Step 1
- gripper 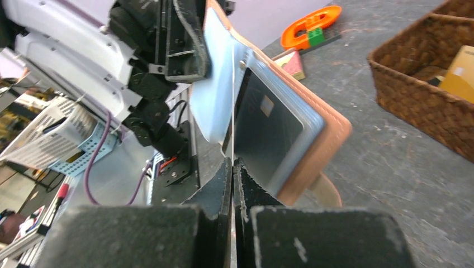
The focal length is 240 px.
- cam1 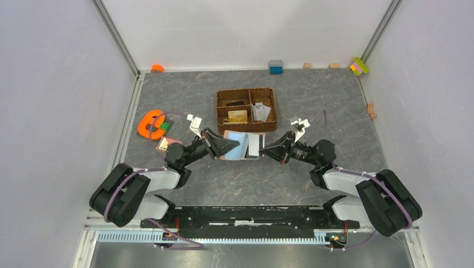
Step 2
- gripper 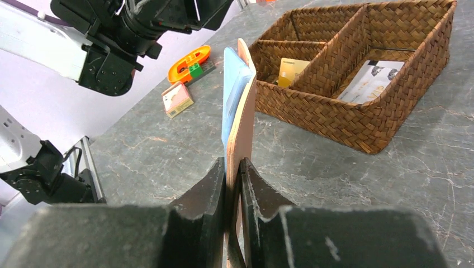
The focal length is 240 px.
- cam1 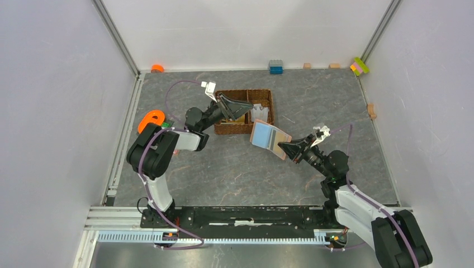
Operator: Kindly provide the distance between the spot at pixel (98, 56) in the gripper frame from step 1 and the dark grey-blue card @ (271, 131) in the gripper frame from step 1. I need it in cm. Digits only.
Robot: 33.1
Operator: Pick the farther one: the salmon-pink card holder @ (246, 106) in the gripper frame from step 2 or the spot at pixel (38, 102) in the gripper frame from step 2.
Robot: spot at pixel (38, 102) in the gripper frame from step 2
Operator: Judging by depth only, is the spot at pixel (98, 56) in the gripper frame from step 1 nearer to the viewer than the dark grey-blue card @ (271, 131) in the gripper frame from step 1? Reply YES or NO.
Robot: NO
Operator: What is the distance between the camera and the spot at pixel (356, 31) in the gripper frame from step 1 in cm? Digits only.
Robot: 49.3
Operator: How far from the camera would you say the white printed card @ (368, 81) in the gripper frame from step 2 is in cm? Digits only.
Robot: 34.8
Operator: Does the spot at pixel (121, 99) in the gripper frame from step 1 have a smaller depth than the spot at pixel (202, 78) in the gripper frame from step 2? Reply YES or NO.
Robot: YES
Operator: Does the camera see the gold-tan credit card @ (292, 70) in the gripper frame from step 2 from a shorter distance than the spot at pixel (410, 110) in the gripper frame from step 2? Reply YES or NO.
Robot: NO
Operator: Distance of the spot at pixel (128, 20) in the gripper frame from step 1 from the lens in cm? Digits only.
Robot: 29.6
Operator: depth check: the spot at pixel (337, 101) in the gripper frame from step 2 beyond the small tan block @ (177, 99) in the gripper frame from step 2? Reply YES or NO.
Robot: NO
